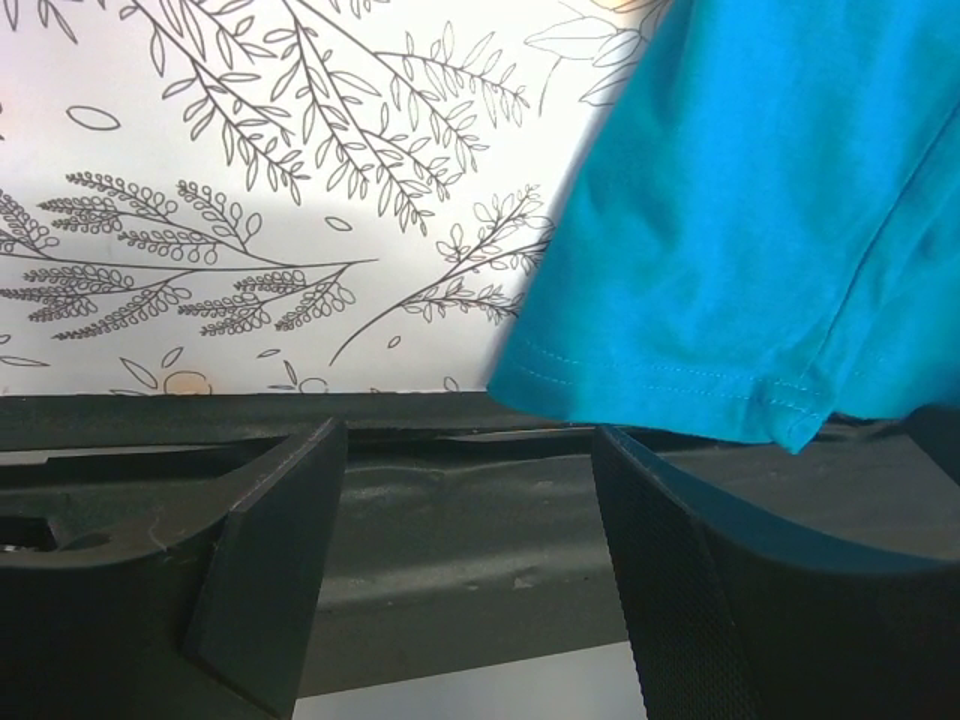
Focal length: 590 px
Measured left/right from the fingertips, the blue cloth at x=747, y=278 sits 7.4 cm to the right.
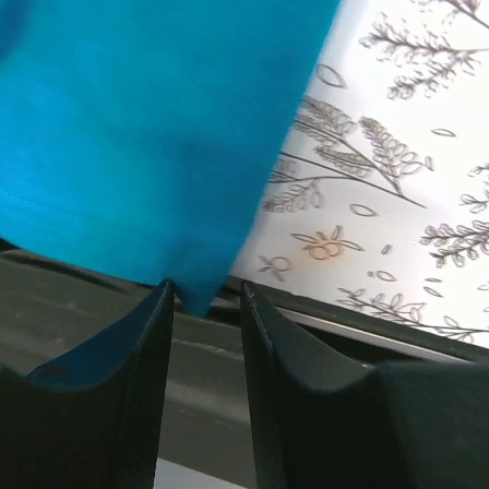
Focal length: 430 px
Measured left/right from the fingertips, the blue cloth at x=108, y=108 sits 2.6 cm to the left.
